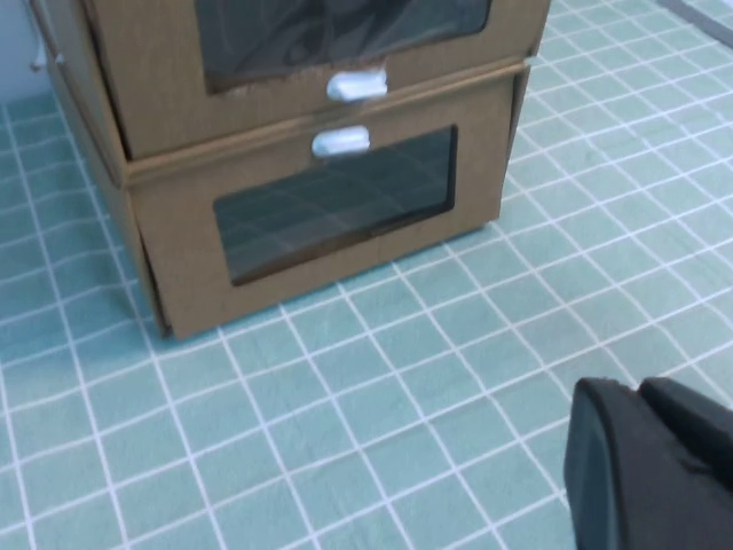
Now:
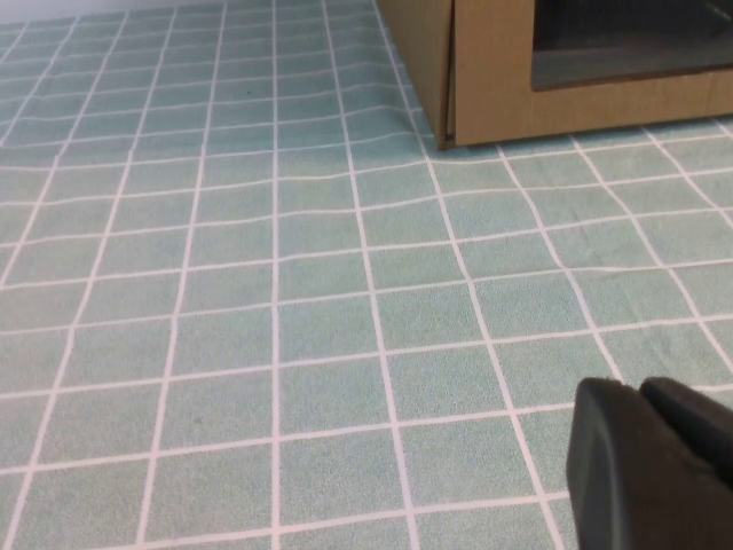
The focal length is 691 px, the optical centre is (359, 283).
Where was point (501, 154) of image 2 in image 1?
[220, 332]
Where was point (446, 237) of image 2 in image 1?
[183, 453]
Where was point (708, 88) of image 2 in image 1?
[377, 246]
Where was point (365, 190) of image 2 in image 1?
[100, 408]
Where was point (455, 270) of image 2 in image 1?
[196, 496]
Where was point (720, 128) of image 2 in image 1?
[394, 268]
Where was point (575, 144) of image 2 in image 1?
[281, 309]
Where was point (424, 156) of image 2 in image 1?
[149, 352]
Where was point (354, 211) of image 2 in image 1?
[93, 438]
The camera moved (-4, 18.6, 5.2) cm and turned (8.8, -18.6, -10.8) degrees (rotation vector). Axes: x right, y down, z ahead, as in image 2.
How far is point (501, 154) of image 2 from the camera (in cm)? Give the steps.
In image 1: (220, 332)
Lens distortion: small
With the camera's turn undone = (220, 332) rotated by (-8.8, 18.6, 10.8) degrees = (428, 433)
Disparity in y = 433 − 154 = 279 px
Pixels from centre = 433 − 283 = 150 px
Depth = (focal length × move down − pixels from centre × move ahead) / disparity = (691 × 18.6 − 150 × 5.2) / 279 = (12852.6 − 780) / 279 = 12072.6 / 279 = 43.3 cm
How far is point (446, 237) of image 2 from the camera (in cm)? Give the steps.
In image 1: (183, 453)
Lens distortion: small
With the camera's turn undone = (183, 453) rotated by (-8.8, 18.6, 10.8) degrees = (368, 547)
Disparity in y = 547 − 237 = 310 px
Pixels from centre = 547 − 283 = 264 px
Depth = (focal length × move down − pixels from centre × move ahead) / disparity = (691 × 18.6 − 264 × 5.2) / 310 = (12852.6 − 1372.8) / 310 = 11479.8 / 310 = 37.0 cm
